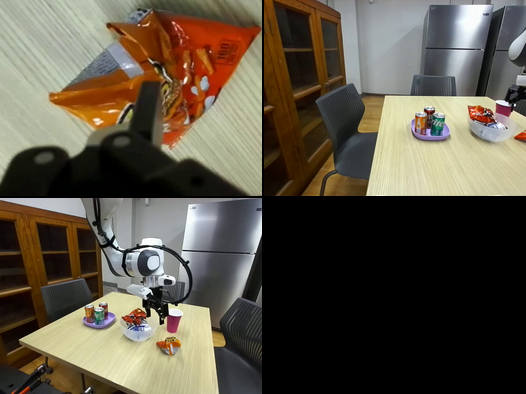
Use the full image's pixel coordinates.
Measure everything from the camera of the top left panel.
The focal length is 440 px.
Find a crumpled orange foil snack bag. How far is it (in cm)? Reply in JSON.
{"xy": [193, 75], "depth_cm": 26.6}
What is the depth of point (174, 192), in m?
0.09
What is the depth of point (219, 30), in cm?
27.4
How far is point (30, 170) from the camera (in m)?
0.10
